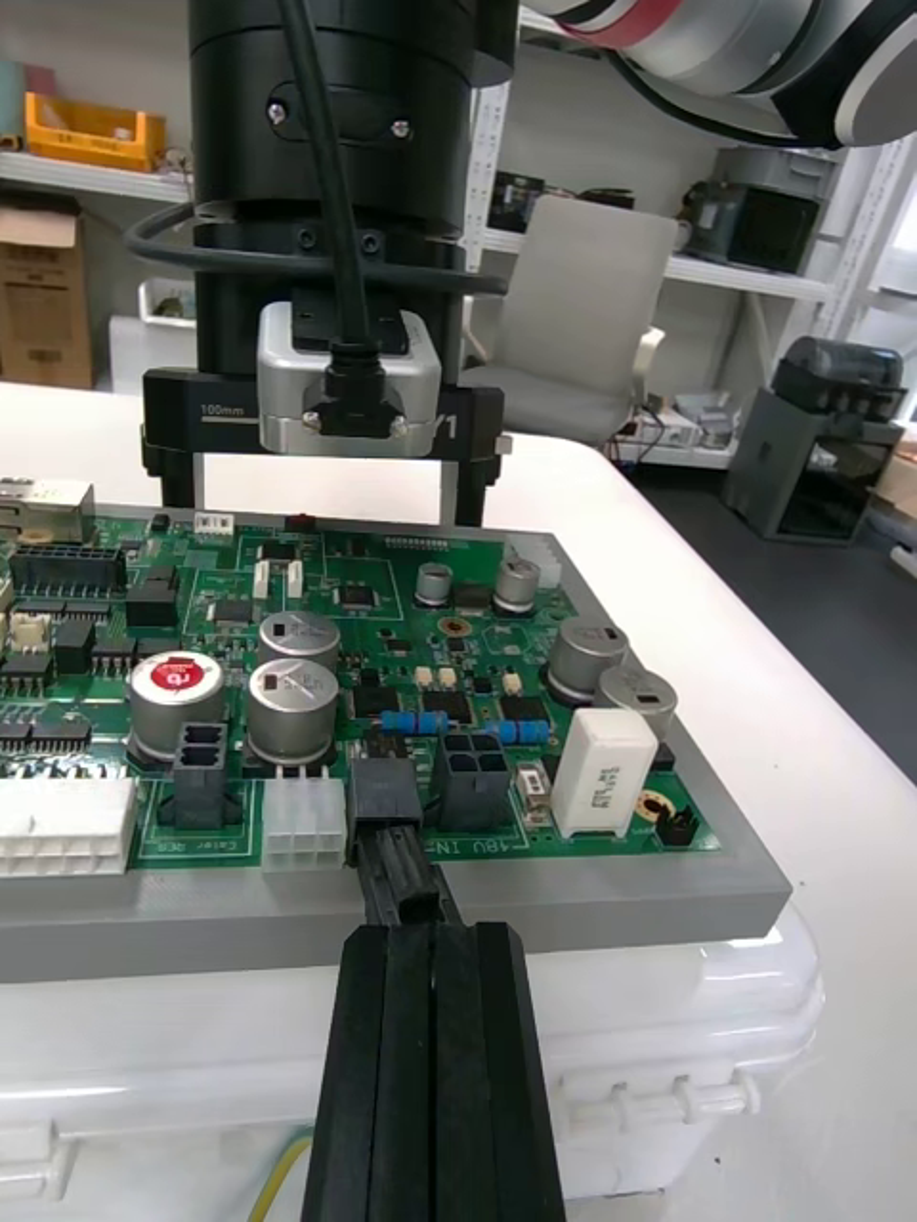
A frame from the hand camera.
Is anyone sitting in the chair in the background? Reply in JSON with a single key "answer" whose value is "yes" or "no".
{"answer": "no"}
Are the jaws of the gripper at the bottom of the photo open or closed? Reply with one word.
Closed
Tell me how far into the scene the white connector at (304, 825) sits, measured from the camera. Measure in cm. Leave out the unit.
12.5
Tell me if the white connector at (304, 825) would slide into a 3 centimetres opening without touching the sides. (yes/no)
Yes.
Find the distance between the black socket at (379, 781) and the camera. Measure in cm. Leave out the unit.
13.2
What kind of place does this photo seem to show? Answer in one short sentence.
It looks like a lab or workshop with storage shelves and a white table.
